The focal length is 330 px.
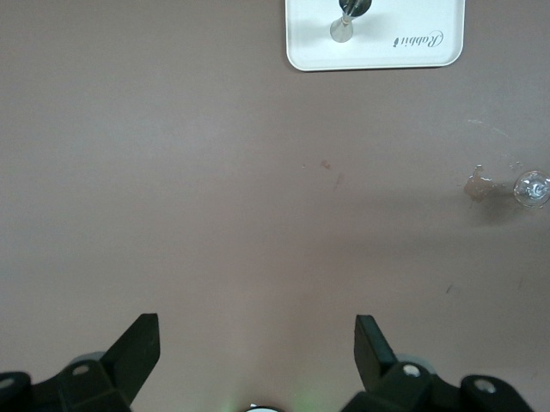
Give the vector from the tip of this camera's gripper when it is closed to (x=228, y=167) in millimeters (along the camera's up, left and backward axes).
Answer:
(140, 82, -459)

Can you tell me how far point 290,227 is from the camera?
25.17 inches

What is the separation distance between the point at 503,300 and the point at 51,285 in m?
0.902

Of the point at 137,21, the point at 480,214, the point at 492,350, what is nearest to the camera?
the point at 137,21

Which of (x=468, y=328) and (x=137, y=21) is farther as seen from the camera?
(x=468, y=328)

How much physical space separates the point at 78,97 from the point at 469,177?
2.427 feet

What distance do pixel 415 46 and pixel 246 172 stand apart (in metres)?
0.375

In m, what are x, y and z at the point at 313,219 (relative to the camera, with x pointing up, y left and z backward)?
(-0.018, -0.068, -0.636)

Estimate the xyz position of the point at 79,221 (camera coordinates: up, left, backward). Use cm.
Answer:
(-2.2, 38.5, -64.2)

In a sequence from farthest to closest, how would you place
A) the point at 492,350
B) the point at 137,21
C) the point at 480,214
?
1. the point at 492,350
2. the point at 480,214
3. the point at 137,21

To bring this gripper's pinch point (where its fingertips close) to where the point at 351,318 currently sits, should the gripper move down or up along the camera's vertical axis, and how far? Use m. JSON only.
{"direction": "down", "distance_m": 0.157}

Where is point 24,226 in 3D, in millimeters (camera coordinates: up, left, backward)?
(-32, 495, -645)

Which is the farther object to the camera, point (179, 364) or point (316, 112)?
point (179, 364)

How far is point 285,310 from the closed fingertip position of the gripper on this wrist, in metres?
0.519

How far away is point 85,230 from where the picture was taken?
0.645 metres

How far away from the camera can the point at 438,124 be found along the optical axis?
605 millimetres

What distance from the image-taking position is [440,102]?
60.0 cm

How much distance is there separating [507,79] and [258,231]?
52.9 cm

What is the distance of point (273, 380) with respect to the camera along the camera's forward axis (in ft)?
2.256

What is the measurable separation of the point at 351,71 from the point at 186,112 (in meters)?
0.308

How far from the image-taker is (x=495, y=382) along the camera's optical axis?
9.7 cm

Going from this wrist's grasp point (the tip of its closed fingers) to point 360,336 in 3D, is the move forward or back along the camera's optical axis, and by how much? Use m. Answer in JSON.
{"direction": "back", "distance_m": 0.024}

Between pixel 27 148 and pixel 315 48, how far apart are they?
0.566 metres

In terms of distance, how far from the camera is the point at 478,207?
2.058ft

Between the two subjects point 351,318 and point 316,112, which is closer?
point 316,112

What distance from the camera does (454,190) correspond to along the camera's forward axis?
0.623 meters

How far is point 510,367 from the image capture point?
0.675 metres
